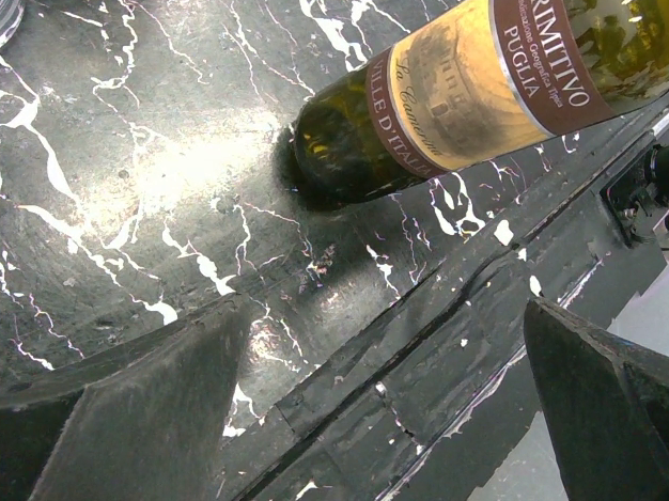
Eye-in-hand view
> sideways offset the bottle vs gripper
Tell me briefly.
Probably 2.3 inches to the right.
> What distance along the pointing axis separates the jaws from the bottle? Tell me briefly.
Still 3.3 inches.
